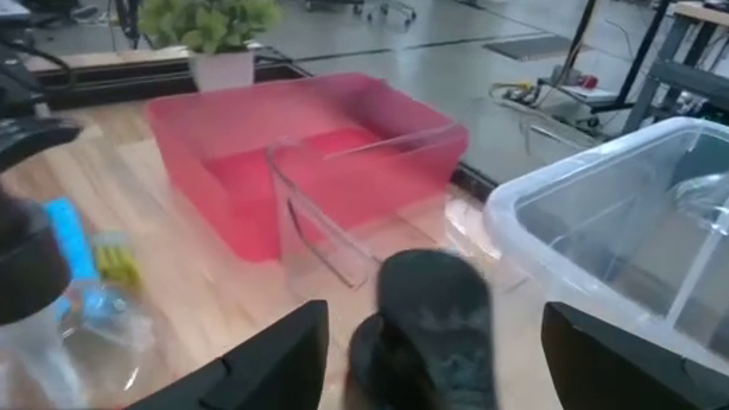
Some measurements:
[request] fingertip offset to the black bottle cap at (7, 267) in gripper frame? Reply in plain English.
[reply] About 10.3 cm to the left, 1.3 cm up and 0.3 cm forward.
